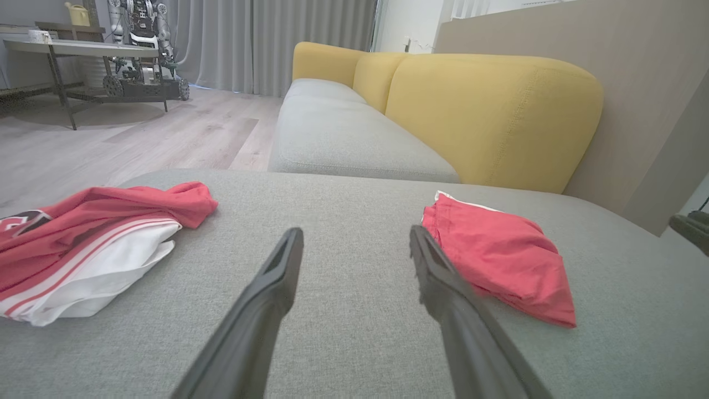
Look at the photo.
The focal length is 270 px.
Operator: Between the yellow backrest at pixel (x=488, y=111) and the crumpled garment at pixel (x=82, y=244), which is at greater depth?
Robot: the yellow backrest
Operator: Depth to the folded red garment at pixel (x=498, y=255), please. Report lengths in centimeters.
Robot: 29.1 centimeters
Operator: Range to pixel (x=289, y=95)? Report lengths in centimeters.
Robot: 170.3 centimeters
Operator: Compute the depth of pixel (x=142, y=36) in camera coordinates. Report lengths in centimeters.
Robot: 211.2 centimeters
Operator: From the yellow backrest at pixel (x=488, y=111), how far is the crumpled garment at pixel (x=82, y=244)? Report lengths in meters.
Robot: 0.859 meters
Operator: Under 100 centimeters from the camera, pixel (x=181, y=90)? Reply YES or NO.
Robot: NO
